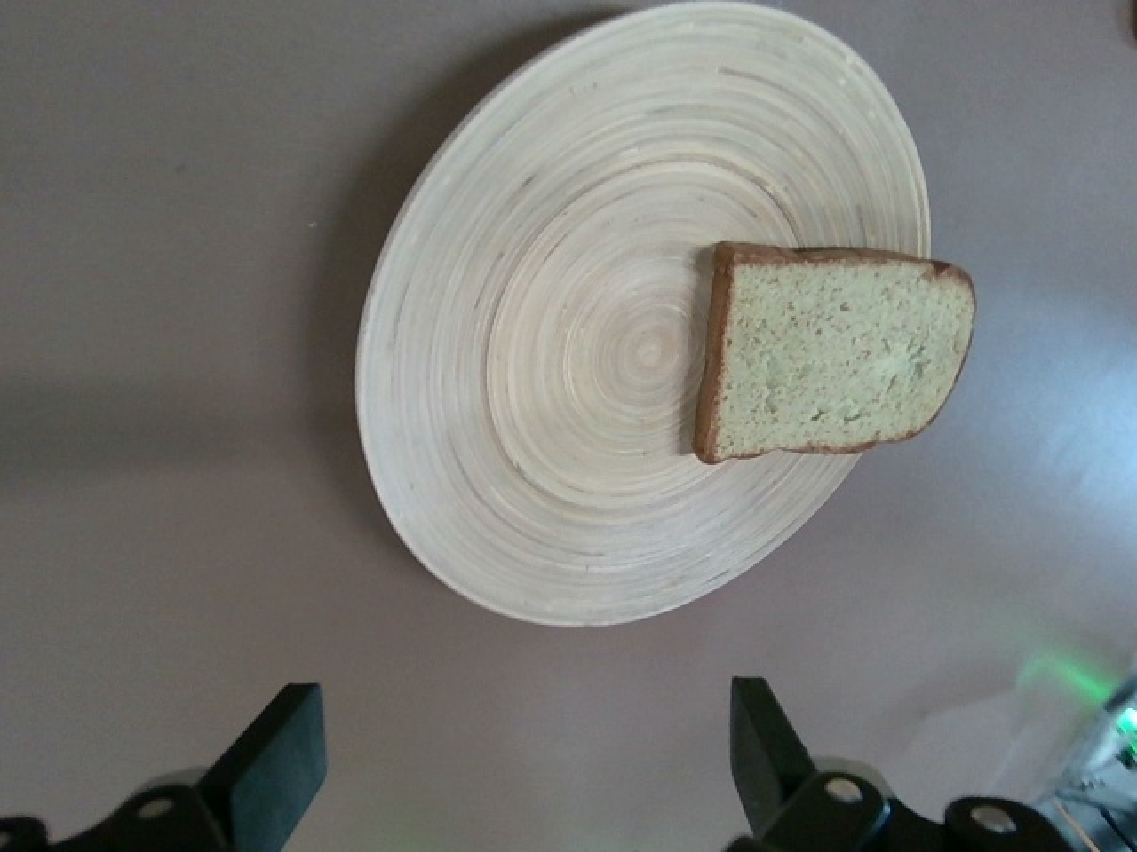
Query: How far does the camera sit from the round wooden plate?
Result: about 316 millimeters
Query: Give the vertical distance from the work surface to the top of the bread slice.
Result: about 65 millimeters
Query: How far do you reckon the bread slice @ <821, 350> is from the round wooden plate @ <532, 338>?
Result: about 152 millimeters
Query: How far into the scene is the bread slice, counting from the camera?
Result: about 355 millimeters
